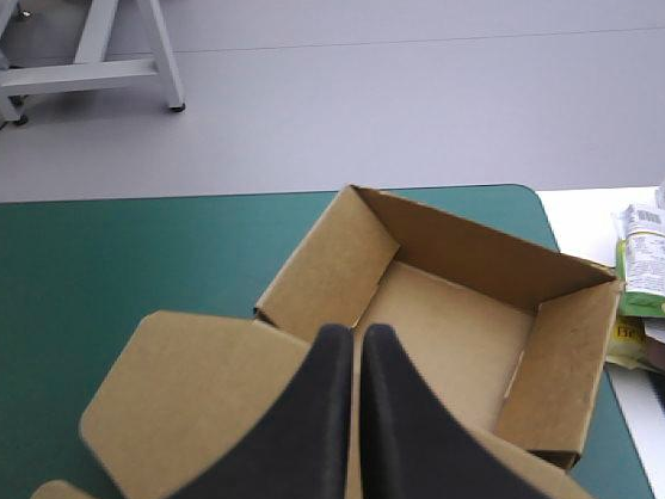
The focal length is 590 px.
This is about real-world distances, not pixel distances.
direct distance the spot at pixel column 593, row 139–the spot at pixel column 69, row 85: 1.9 metres
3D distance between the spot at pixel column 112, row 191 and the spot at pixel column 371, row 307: 1.5 metres
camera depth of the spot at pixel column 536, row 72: 2.2 metres
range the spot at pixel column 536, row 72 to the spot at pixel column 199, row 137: 1.3 metres
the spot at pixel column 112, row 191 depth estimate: 1.9 metres
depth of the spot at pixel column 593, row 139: 2.0 metres
